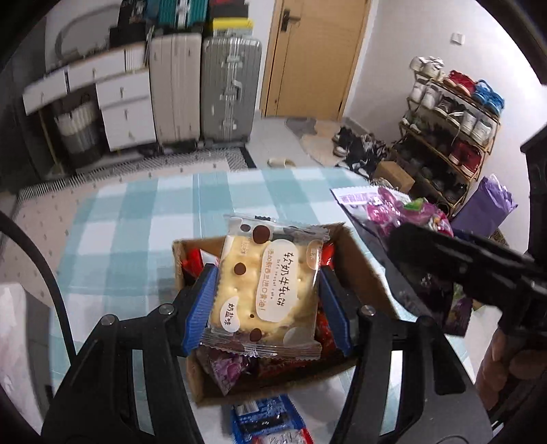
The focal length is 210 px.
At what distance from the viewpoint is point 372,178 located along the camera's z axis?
166.7 cm

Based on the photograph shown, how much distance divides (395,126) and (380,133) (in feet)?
0.81

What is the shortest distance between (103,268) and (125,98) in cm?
133.0

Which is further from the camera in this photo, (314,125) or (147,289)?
(314,125)

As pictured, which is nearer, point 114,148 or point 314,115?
point 114,148

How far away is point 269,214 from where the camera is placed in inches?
18.47

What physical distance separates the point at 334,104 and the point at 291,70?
30.23 inches

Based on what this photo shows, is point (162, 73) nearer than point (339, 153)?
Yes

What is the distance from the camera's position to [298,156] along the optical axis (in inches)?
68.62

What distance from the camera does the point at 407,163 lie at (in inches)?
60.44

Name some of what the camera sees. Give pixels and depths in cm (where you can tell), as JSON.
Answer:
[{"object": "red-and-white packet", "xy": [291, 437]}, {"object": "cracker packet", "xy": [267, 290], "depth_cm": 11.4}, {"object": "flat blue foil snack packet", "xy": [267, 418]}, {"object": "open brown cardboard box", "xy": [359, 270]}]

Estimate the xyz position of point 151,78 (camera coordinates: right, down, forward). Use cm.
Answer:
(-76.6, -90.4, 100.5)

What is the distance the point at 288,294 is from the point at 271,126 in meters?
2.23

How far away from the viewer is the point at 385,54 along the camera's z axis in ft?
5.26

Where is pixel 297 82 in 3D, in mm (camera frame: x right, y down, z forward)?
(315, -1435, 1936)

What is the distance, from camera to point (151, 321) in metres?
0.06

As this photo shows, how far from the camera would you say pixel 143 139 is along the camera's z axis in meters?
1.32

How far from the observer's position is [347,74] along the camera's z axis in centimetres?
200.8
